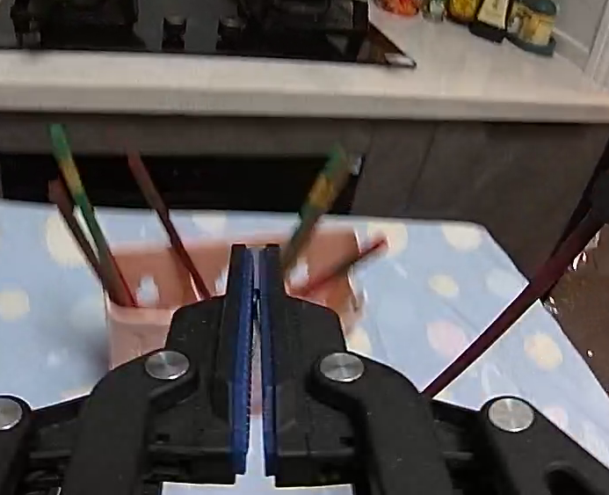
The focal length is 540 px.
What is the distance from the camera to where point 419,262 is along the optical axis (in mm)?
611

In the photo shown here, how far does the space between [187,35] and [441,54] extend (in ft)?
1.644

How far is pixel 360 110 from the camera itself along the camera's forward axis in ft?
2.634

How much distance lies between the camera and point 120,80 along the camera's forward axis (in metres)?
0.675

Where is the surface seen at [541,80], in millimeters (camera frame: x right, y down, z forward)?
(503, -322, 1014)

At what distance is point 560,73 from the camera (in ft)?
3.514

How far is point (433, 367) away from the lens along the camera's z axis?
502 mm

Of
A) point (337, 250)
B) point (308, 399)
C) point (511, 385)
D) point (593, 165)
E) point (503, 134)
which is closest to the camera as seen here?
point (308, 399)

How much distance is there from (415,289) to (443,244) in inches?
3.52

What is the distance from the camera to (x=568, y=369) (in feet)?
1.721

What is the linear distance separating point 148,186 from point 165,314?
7.9 cm

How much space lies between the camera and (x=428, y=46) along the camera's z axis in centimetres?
102.5

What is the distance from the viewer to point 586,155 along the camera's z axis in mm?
1083

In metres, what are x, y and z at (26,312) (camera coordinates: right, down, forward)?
(-0.244, 0.069, 0.439)

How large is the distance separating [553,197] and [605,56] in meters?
0.342

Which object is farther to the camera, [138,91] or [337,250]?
[138,91]

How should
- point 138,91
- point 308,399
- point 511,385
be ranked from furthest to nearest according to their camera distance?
point 138,91 > point 511,385 > point 308,399

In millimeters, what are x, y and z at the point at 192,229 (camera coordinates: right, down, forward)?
(-113, -17, 543)

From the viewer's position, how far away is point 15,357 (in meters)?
0.402

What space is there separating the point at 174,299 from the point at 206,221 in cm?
18.4

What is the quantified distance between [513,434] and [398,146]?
855 millimetres

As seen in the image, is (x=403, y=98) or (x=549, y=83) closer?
(x=403, y=98)

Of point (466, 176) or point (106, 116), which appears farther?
point (466, 176)
